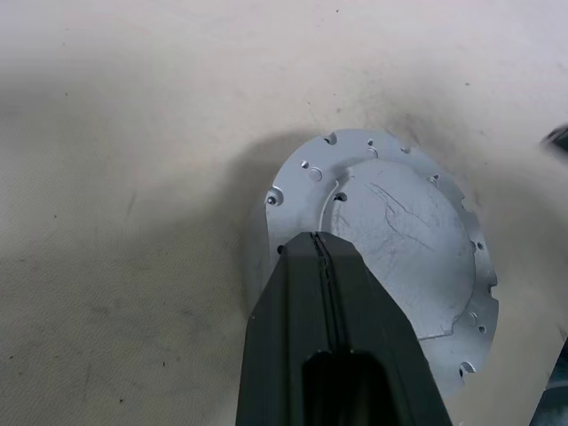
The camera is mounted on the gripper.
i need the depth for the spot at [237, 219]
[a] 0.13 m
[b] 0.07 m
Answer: a
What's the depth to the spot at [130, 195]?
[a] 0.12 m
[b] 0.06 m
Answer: a
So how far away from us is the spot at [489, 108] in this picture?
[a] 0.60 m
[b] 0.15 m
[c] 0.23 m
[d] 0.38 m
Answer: c
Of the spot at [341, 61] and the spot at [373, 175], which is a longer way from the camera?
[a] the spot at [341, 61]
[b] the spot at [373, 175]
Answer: a
